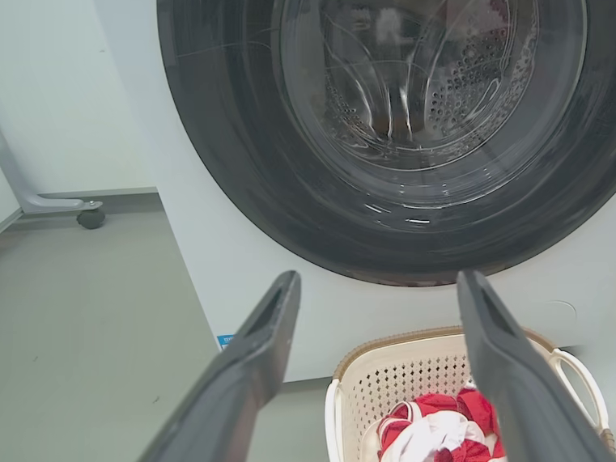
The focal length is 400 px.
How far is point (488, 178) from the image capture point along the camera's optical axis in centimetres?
47.3

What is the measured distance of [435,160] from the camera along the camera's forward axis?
49.3 centimetres

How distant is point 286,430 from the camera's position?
1.887ft

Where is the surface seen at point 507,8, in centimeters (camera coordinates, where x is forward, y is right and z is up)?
(40.2, 20.8, 23.5)

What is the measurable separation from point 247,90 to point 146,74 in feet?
0.338

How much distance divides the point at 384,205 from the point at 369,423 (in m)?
0.305

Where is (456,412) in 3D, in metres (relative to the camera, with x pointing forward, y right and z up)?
(0.510, 0.208, -0.256)

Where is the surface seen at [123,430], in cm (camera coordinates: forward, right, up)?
(60.6, -27.5, -29.9)

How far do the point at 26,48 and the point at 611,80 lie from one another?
1.261 metres

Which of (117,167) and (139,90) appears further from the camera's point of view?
(117,167)

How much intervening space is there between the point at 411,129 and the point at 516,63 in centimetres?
13.8

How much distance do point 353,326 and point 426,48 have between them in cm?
38.3

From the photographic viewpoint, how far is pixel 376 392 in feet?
1.725

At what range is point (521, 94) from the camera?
1.461 feet

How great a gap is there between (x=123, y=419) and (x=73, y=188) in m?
0.879

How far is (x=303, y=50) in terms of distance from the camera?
16.70 inches

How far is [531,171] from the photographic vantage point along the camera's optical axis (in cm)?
45.4

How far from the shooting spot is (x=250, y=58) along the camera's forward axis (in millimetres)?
402

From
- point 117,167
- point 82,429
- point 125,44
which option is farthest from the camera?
point 117,167

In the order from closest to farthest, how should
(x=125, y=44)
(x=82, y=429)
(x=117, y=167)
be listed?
1. (x=125, y=44)
2. (x=82, y=429)
3. (x=117, y=167)

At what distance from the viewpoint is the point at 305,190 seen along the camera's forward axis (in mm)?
468

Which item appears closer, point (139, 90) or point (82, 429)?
point (139, 90)
